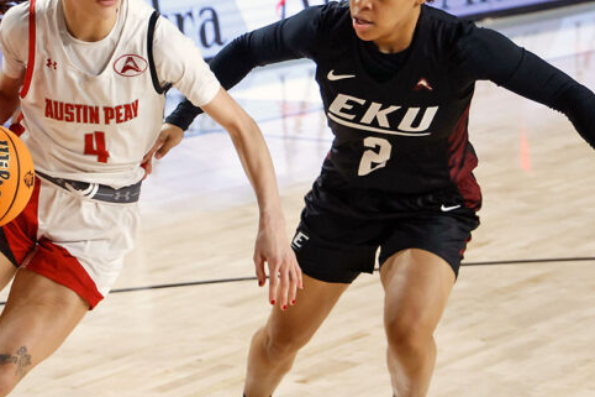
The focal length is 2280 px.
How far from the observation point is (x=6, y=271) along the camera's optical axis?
6.37m

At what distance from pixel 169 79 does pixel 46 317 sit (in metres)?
0.75

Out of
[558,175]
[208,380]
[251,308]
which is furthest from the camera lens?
[558,175]

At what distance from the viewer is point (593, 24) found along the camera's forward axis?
26082 millimetres

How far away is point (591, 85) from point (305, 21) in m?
12.5

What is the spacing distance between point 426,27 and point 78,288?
4.15ft

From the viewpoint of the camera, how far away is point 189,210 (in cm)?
1288

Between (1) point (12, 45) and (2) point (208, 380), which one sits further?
(2) point (208, 380)

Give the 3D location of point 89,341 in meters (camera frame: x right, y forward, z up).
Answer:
(-0.82, 9.03, -0.57)

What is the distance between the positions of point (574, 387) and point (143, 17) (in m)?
2.30

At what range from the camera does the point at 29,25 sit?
6358 mm

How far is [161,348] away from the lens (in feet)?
29.0

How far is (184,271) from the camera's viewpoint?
423 inches

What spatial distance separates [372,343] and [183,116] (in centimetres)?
210

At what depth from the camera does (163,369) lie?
27.6ft

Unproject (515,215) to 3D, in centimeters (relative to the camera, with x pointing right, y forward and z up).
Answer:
(117, 1223, -9)

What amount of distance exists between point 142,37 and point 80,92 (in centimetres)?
23

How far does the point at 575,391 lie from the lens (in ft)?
25.5

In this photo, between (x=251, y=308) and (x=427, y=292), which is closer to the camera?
(x=427, y=292)

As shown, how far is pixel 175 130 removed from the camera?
693cm

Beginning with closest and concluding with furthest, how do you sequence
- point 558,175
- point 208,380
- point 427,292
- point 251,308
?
1. point 427,292
2. point 208,380
3. point 251,308
4. point 558,175

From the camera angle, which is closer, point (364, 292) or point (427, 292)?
point (427, 292)

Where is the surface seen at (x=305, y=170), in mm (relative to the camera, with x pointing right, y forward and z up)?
(50, 14352, 178)
